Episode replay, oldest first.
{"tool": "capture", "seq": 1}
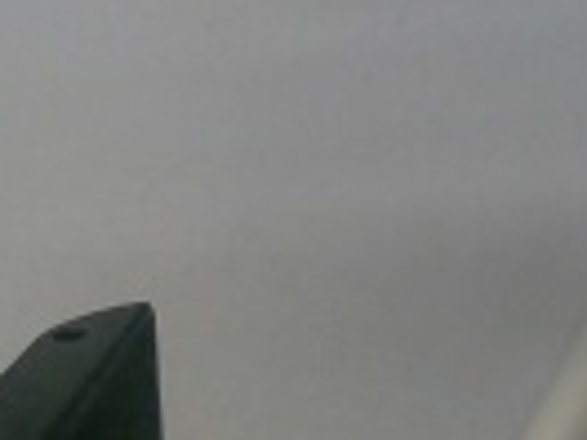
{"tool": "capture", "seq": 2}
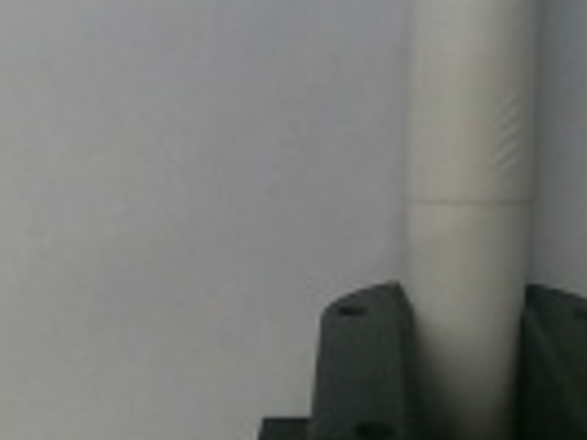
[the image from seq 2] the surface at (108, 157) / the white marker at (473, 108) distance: 45 millimetres
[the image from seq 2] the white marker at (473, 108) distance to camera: 83 millimetres
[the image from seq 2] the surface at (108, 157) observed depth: 110 millimetres
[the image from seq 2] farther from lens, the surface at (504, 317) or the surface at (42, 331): The surface at (42, 331)
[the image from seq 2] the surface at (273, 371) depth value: 108 millimetres
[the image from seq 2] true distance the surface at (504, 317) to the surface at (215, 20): 46 millimetres
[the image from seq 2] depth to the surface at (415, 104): 92 millimetres
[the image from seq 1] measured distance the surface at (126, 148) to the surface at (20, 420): 133 millimetres
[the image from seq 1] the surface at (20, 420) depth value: 78 millimetres
